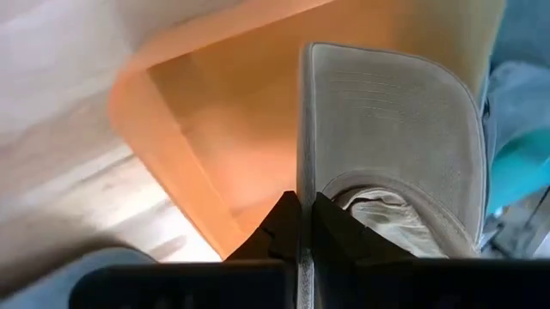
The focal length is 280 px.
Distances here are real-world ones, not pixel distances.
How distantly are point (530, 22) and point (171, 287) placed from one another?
0.311m

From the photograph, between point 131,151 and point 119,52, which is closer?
point 119,52

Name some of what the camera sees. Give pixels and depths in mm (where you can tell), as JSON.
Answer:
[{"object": "tan cap", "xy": [395, 112]}, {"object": "orange bin", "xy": [215, 112], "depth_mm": 189}]

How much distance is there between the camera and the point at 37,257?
7.96 inches

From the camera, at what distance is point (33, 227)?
18.8cm

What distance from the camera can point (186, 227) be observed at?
0.242 metres

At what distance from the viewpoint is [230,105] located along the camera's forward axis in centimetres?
19.1

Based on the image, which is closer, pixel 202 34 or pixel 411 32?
pixel 202 34

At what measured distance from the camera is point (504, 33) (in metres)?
0.225

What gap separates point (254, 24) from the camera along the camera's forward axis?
0.166m

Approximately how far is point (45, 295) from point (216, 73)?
0.632 ft

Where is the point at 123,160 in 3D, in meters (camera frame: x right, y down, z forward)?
(-0.104, 0.004, 0.184)

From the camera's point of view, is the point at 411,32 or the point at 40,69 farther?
the point at 411,32

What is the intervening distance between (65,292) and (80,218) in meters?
0.053

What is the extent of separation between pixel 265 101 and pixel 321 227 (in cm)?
13.5

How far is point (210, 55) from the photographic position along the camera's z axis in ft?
0.547

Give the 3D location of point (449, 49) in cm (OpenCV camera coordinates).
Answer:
(13.6, -8.4, 22.0)

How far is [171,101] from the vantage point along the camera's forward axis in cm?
17.4
